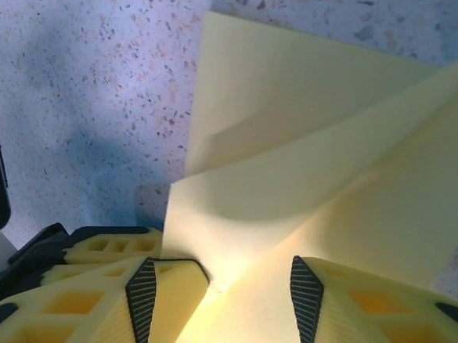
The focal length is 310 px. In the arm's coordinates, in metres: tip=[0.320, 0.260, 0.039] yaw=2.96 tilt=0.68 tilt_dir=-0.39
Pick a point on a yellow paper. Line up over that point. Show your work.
Yellow paper: pixel (395, 225)
Where the gripper would land: (268, 233)
Gap right in the picture ≈ 0.039 m
Gap up in the picture ≈ 0.016 m
Picture right, in the arm's axes = (cos(yaw), sin(yaw)) = (cos(2.96), sin(2.96)) = (-0.984, 0.181)
Picture up, in the arm's axes = (-sin(yaw), cos(yaw)) = (-0.181, -0.984)
Move = gap right × picture right + gap up × picture up = 0.039 × (-0.984, 0.181) + 0.016 × (-0.181, -0.984) = (-0.041, -0.009) m
Target = tip + move = (0.320, 0.260) + (-0.041, -0.009) = (0.279, 0.251) m
Length of the move = √((-0.041)² + (-0.009)²) = 0.042 m
Lined up before moving (within 0.02 m)? 0.042 ≥ 0.02, so no
